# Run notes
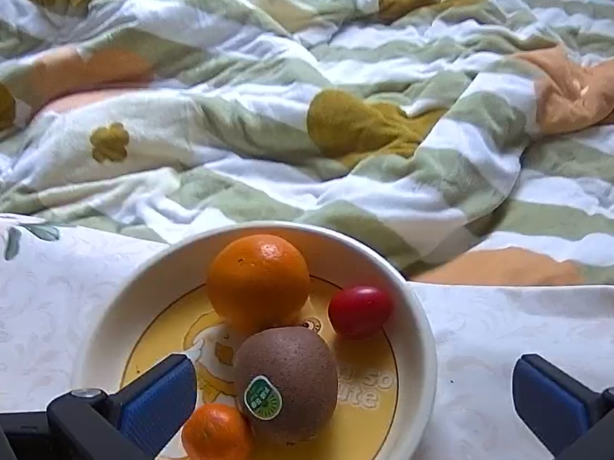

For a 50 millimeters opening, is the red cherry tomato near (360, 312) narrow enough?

yep

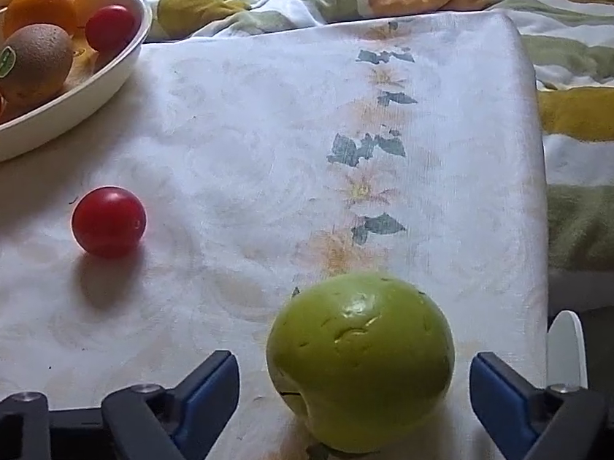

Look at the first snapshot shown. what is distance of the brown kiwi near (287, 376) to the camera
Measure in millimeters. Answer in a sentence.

The camera's distance to the brown kiwi near (287, 376) comes out to 254 millimeters.

